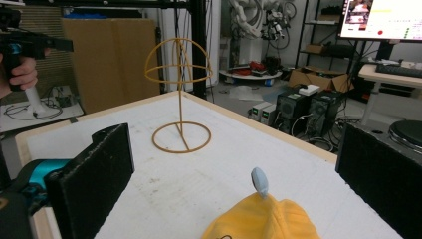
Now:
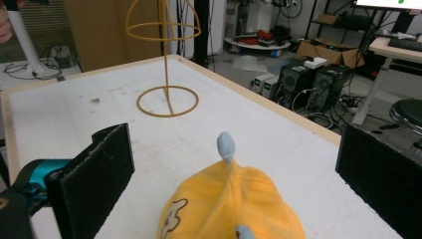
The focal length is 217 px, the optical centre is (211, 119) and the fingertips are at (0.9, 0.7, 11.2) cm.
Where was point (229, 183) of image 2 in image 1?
[273, 217]
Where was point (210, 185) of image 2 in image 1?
[248, 220]
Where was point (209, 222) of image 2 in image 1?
out of view
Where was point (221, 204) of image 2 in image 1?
[272, 238]
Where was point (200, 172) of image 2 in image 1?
[234, 208]
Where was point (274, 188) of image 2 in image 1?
[308, 219]
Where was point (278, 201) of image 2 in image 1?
[313, 232]
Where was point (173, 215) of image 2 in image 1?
out of view
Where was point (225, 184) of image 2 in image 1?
[270, 218]
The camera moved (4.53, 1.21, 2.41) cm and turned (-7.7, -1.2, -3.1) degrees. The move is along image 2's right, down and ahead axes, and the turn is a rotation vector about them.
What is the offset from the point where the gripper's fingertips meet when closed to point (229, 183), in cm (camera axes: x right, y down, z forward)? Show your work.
In image 1: (273, 217)
Lens distortion: small
Without the rotation = (273, 217) rotated by (7.7, 1.2, 3.1) degrees = (270, 187)
Parallax in x = 270 - 229 = 41 px
Pixels from centre = 270 - 211 = 59 px
Depth = (focal length · move right - pixels from centre · move ahead) / parallax = (217 · 4.53 - 59 · 2.41) / 41 = (983.01 - 142.19) / 41 = 840.82 / 41 = 20.5 cm
Right of the camera = (x - centre x) · depth / focal length = (229 - 211) · 20.5 / 217 = 1.7 cm
Down from the camera = (y - centre y) · depth / focal length = (183 - 119) · 20.5 / 217 = 6.0 cm
Offset = (right, down, depth) - fingertips = (1.7, 6.0, 20.5) - (0.9, 0.7, 11.2) = (0.8, 5.3, 9.3) cm
Between the fingers? no
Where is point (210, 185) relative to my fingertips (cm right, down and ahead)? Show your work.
In image 1: (248, 220)
Lens distortion: small
Without the rotation = (248, 220) rotated by (7.7, 1.2, 3.1) degrees = (246, 189)
Parallax in x = 246 - 210 = 36 px
Pixels from centre = 246 - 211 = 35 px
Depth = (focal length · move right - pixels from centre · move ahead) / parallax = (217 · 4.53 - 35 · 2.41) / 36 = (983.01 - 84.35) / 36 = 898.66 / 36 = 25.0 cm
Right of the camera = (x - centre x) · depth / focal length = (210 - 211) · 25.0 / 217 = -0.1 cm
Down from the camera = (y - centre y) · depth / focal length = (185 - 119) · 25.0 / 217 = 7.6 cm
Offset = (right, down, depth) - fingertips = (-0.1, 7.6, 25.0) - (0.9, 0.7, 11.2) = (-1.0, 6.9, 13.8) cm
Between the fingers? no
